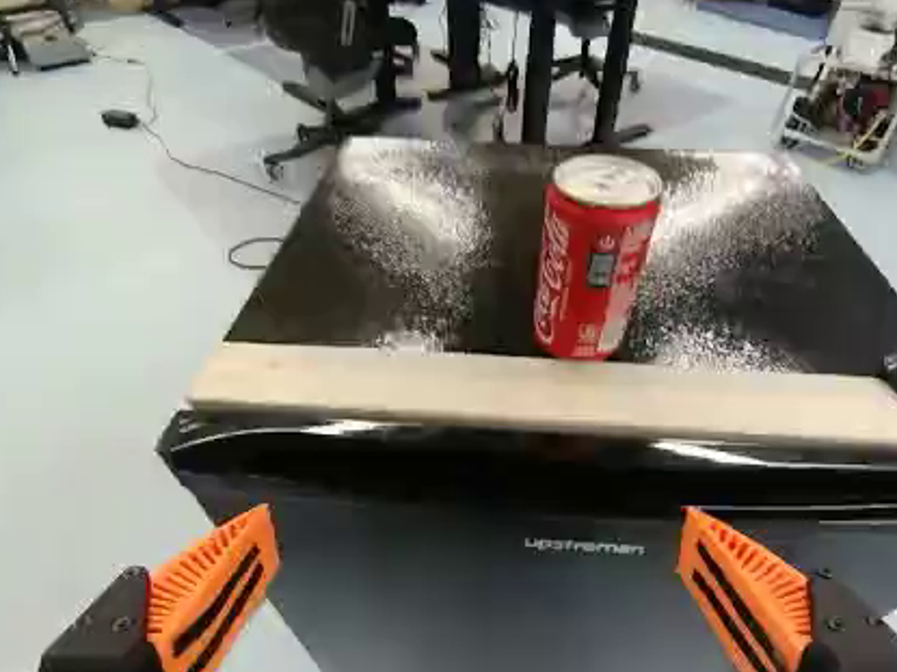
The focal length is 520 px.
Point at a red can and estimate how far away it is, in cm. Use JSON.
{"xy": [601, 197], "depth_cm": 25.1}
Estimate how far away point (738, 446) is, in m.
0.28
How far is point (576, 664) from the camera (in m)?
0.46
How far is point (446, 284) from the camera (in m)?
0.37
